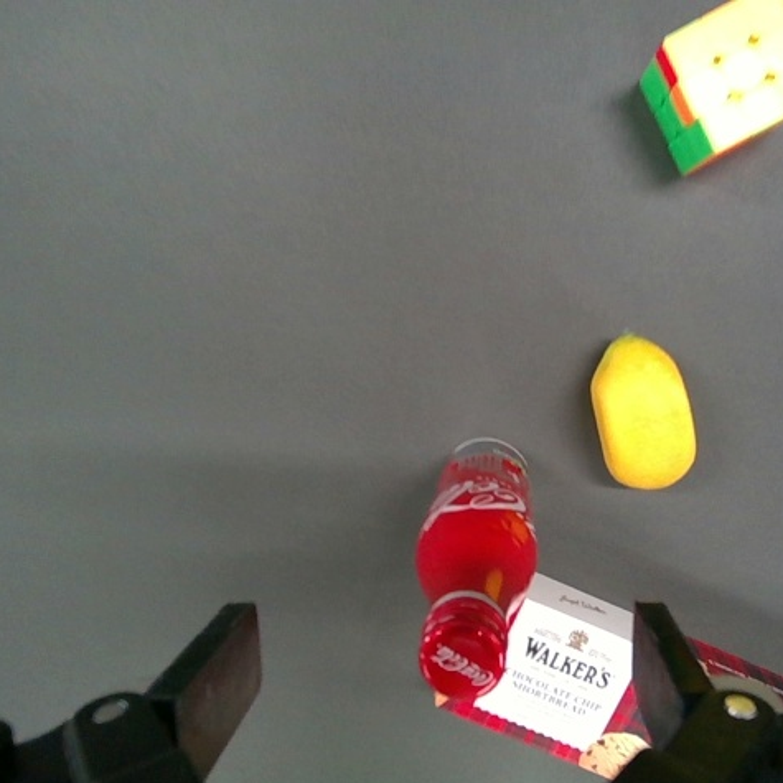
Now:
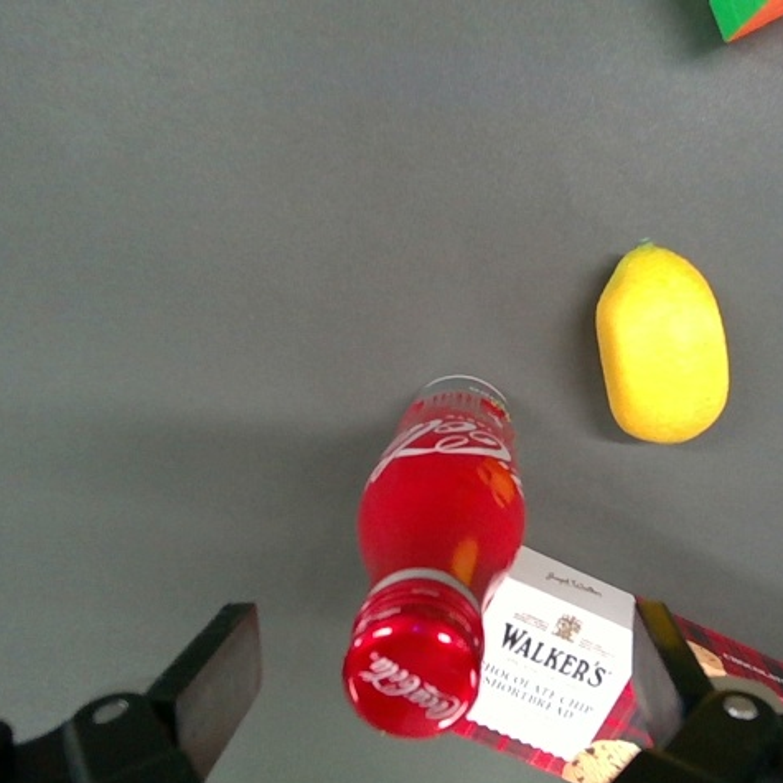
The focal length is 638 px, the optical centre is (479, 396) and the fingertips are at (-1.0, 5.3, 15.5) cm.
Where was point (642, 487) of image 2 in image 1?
[632, 523]
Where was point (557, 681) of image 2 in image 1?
[572, 684]
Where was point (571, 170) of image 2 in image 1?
[566, 273]
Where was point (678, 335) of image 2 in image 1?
[652, 406]
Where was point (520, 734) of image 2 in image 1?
[542, 728]
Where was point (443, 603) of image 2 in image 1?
[480, 612]
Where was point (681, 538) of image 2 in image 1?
[669, 564]
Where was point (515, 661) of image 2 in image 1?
[536, 668]
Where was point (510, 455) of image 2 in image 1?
[525, 506]
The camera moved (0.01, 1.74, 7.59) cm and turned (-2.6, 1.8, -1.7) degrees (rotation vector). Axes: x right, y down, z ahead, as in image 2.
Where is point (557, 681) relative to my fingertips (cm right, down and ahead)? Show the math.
In image 1: (572, 684)
Lens distortion: small
Corrected for the turn = (572, 684) rotated by (2.6, -1.8, 1.7) degrees = (542, 651)
Disparity in y = 651 − 681 = -30 px
Pixels from centre = 651 − 396 = 255 px
Depth = (focal length × move down − pixels from centre × move ahead) ÷ disparity = (638 × 1.74 − 255 × 7.59) ÷ (-30) = (1110.12 − 1935.45) ÷ (-30) = -825.33 ÷ (-30) = 27.5 cm
Right of the camera = (x − centre x) × depth ÷ focal length = (557 − 479) × 27.5 ÷ 638 = 3.4 cm
Down from the camera = (y − centre y) × depth ÷ focal length = (681 − 396) × 27.5 ÷ 638 = 12.3 cm
From the fingertips = (right, down, depth) − fingertips = (3.4, 12.3, 27.5) − (-1.0, 5.3, 15.5) = (4.4, 7.0, 12.0) cm
Between the fingers? no
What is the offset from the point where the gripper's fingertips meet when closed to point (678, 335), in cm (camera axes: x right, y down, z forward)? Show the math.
In image 1: (652, 406)
Lens distortion: small
Corrected for the turn = (652, 406) rotated by (2.6, -1.8, 1.7) degrees = (631, 382)
Disparity in x = 631 − 678 = -47 px
Pixels from centre = 631 − 479 = 152 px
Depth = (focal length × move right − pixels from centre × move ahead) ÷ disparity = (638 × 0.01 − 152 × 7.59) ÷ (-47) = (6.38 − 1153.68) ÷ (-47) = -1147.3 ÷ (-47) = 24.4 cm
Right of the camera = (x − centre x) × depth ÷ focal length = (678 − 479) × 24.4 ÷ 638 = 7.6 cm
Down from the camera = (y − centre y) × depth ÷ focal length = (335 − 396) × 24.4 ÷ 638 = -2.3 cm
From the fingertips = (right, down, depth) − fingertips = (7.6, -2.3, 24.4) − (-1.0, 5.3, 15.5) = (8.6, -7.6, 8.9) cm
Between the fingers? no
